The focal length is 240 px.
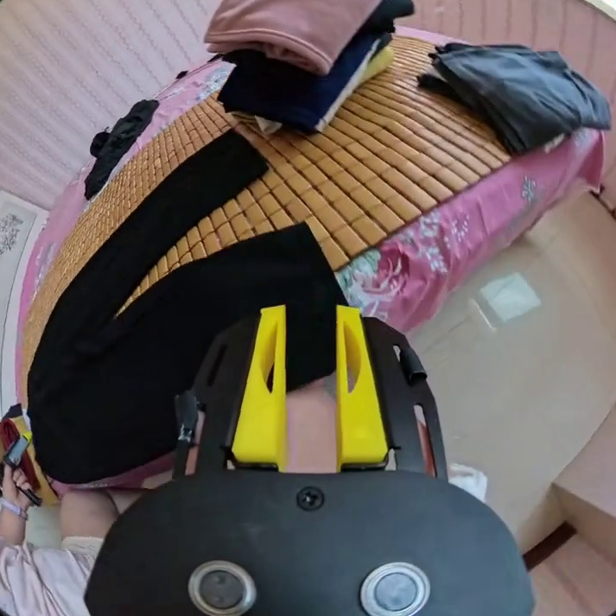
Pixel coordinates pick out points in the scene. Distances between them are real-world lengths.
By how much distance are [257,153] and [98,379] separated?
0.525 m

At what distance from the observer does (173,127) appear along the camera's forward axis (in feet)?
2.145

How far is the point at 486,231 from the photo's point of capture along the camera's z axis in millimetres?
272

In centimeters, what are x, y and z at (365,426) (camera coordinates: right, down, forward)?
(1.7, 3.5, 6.5)

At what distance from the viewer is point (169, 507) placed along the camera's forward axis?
3.9cm

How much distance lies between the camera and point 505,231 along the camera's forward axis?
29.6cm

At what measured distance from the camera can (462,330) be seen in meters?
0.729

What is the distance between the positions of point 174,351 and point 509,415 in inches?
38.06

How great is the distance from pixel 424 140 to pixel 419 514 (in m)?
0.429

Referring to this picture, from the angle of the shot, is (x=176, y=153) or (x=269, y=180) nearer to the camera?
(x=269, y=180)

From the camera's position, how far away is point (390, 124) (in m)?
0.325

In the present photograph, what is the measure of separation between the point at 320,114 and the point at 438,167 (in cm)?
20.7

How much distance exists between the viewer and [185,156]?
0.511m

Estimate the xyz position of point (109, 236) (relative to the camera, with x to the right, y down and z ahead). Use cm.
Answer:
(-57.6, -20.7, 54.5)

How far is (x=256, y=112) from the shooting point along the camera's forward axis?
35.7cm

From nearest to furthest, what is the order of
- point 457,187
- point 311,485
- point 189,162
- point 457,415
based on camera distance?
1. point 311,485
2. point 457,187
3. point 189,162
4. point 457,415

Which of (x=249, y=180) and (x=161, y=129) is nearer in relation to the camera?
(x=249, y=180)

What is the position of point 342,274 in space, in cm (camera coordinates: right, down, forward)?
(4.0, -4.0, 28.0)

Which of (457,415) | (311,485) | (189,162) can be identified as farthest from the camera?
(457,415)

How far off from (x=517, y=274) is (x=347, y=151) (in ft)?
2.722

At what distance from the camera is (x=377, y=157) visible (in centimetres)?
31.2

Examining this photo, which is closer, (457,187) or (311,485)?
(311,485)

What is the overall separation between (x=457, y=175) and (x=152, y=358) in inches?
20.17
